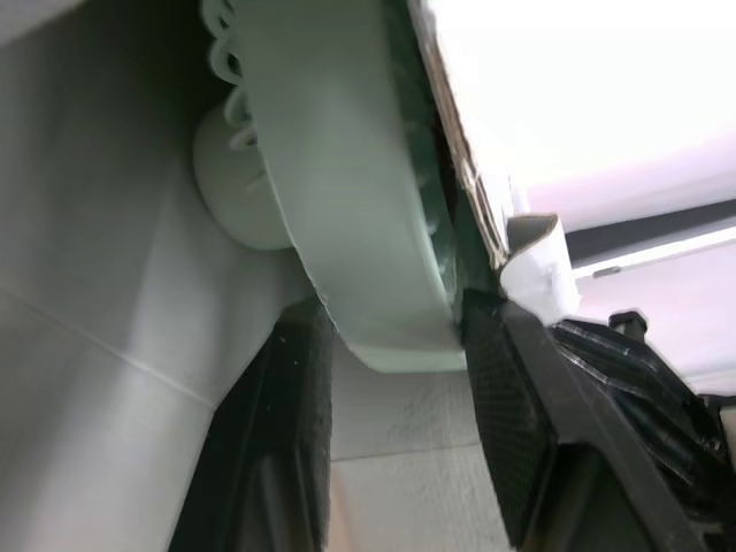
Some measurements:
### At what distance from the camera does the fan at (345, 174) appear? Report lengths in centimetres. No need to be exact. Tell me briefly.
Close to 7 cm.

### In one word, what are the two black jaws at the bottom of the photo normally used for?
gripping

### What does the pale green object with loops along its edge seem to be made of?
plastic

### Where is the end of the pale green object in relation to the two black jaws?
between them

